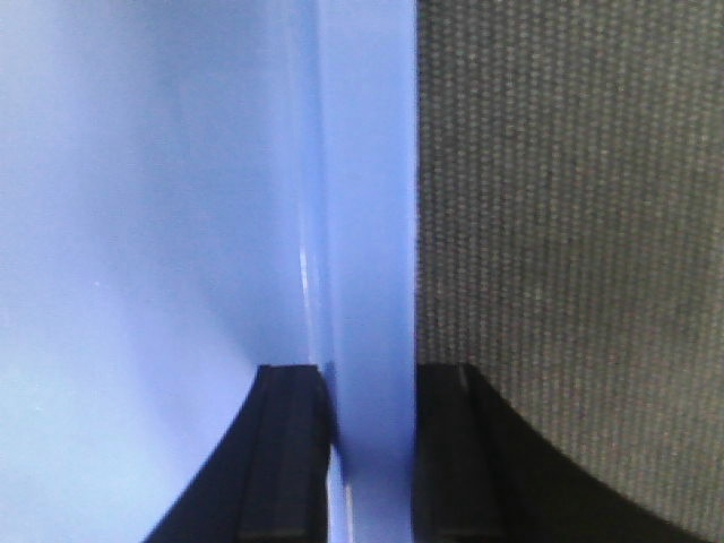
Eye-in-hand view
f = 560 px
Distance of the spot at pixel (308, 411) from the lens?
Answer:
Somewhere near 8.8 centimetres.
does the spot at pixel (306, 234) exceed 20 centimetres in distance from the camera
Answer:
No
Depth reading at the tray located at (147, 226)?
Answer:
Roughly 12.1 centimetres from the viewpoint.
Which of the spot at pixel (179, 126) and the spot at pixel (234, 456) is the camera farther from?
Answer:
The spot at pixel (179, 126) is further.
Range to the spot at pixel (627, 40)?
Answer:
The depth is 10.8 centimetres.
